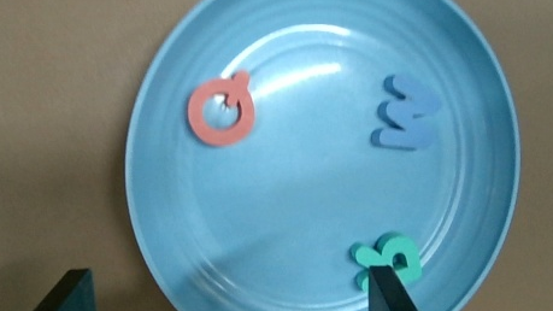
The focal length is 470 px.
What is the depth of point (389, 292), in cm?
12.9
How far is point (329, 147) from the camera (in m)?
0.240
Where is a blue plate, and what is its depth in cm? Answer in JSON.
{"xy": [310, 186], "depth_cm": 23.7}
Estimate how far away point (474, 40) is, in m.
0.235
